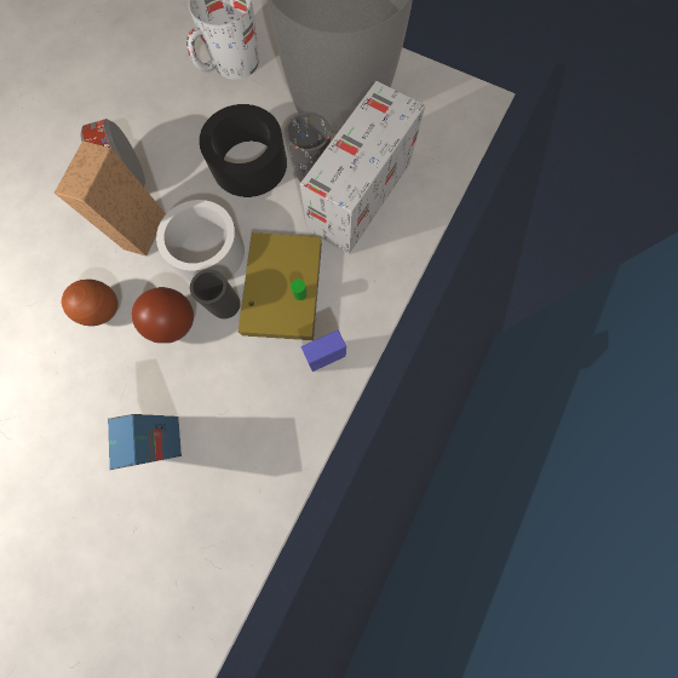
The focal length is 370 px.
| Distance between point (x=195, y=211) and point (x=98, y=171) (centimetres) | 10.8 |
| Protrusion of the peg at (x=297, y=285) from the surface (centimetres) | 2.7 |
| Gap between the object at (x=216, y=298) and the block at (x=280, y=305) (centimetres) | 0.7 |
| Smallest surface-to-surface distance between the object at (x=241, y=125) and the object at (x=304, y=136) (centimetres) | 1.0 |
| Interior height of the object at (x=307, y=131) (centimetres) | 6.9 |
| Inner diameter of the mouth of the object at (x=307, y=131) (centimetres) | 5.0 |
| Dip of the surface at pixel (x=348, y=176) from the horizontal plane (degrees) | 0 |
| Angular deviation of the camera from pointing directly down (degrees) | 13 |
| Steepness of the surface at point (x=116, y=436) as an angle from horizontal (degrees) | 0 |
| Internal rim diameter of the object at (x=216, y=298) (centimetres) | 3.4 |
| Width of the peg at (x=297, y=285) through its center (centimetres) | 1.7 |
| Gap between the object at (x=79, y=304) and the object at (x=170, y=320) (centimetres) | 3.3 |
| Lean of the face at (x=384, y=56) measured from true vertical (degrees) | 4 |
